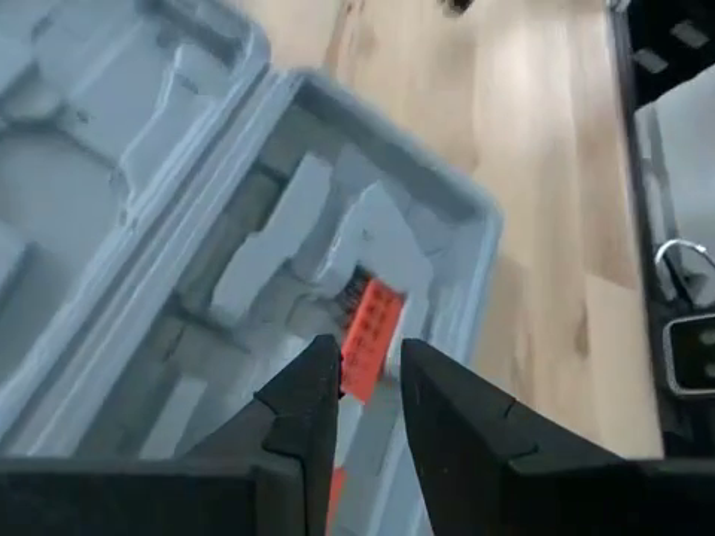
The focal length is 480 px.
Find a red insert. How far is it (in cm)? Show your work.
Location: (371, 316)
Opposite edges: (345, 332), (390, 347)
Span in the image = √((390 − 345)² + (347 − 332)²) = 47 px
Physical span ≈ 1.9 cm
Distance from the camera = focal length × physical span ÷ span in the image = 480 × 1.9 ÷ 47 = 19.4 cm
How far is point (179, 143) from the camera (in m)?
0.185
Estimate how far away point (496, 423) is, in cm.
6.6
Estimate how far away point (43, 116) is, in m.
0.169
